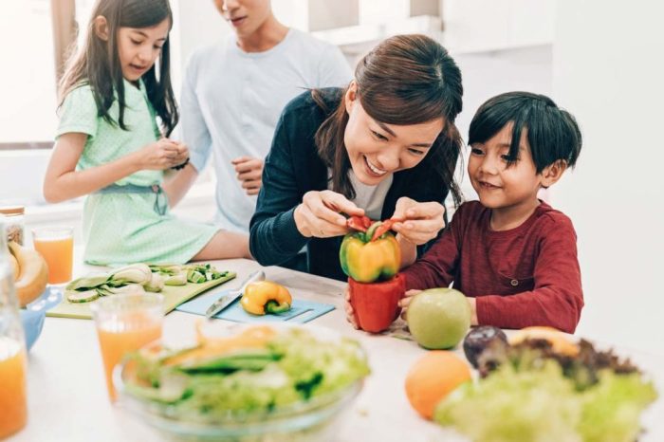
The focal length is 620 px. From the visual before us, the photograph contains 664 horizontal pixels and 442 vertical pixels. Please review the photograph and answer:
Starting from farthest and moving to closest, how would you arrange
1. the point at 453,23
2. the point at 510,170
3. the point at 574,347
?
the point at 453,23, the point at 510,170, the point at 574,347

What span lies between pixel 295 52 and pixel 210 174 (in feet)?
5.85

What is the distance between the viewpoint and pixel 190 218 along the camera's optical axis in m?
3.00

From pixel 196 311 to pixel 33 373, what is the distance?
1.14 feet

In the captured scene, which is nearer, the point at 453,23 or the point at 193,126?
the point at 193,126

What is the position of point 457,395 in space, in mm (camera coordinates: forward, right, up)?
(554, 113, -157)

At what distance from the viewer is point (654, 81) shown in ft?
6.19

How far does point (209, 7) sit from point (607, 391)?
331 cm

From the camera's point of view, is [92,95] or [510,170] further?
[92,95]

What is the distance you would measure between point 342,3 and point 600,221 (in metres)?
1.83

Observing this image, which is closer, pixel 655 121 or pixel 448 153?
pixel 448 153

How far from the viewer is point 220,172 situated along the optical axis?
2186mm

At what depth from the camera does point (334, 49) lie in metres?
2.09

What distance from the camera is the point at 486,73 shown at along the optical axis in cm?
284

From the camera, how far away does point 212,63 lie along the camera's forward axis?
83.5 inches

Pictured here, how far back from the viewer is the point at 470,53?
2.68 meters

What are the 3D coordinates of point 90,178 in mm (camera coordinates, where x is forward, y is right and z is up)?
(1728, -678, 119)

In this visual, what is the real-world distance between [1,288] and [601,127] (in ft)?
6.06

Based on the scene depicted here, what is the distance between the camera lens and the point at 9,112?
2.99 m

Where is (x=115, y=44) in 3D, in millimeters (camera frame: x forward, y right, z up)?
(1801, -634, 518)

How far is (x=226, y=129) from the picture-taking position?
6.92ft

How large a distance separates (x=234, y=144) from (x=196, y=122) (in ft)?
0.62

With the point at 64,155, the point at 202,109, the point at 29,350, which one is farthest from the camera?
the point at 202,109
